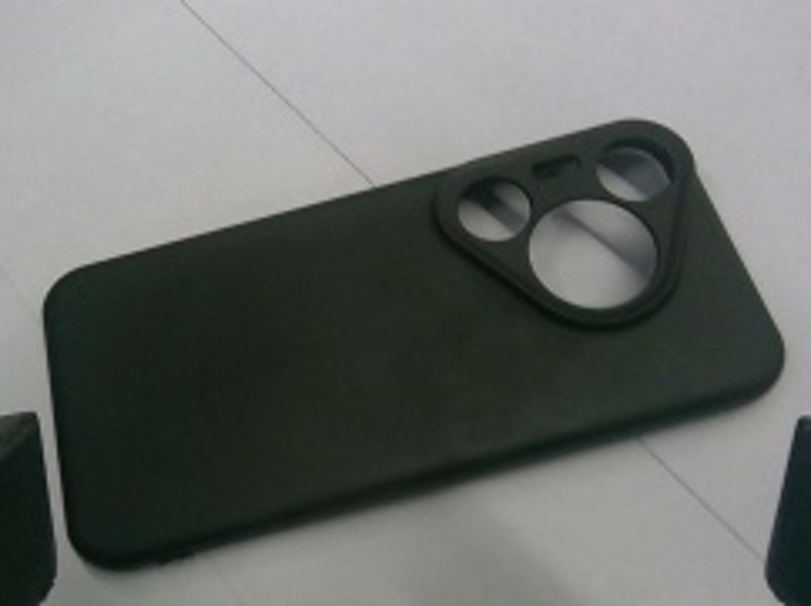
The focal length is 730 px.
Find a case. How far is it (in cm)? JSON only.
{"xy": [370, 343], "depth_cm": 16.8}
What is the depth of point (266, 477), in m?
0.16
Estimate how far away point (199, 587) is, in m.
0.16
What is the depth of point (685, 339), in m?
0.16
